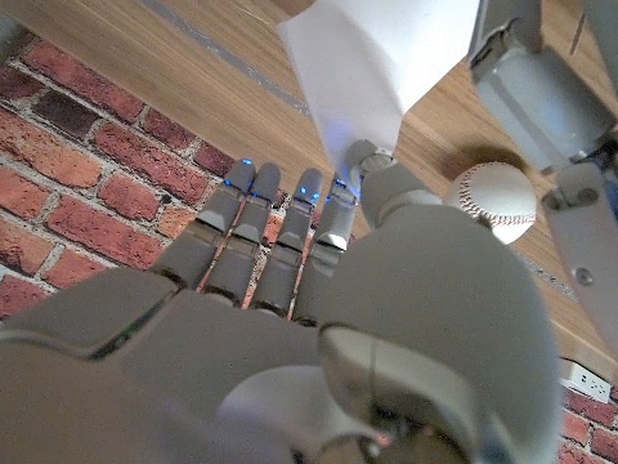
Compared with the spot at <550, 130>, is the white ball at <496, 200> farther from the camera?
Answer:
yep
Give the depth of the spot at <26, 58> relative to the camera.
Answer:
roughly 45.8 centimetres
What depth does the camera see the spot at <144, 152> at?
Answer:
roughly 49.5 centimetres
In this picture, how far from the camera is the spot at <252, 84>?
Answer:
roughly 32.7 centimetres
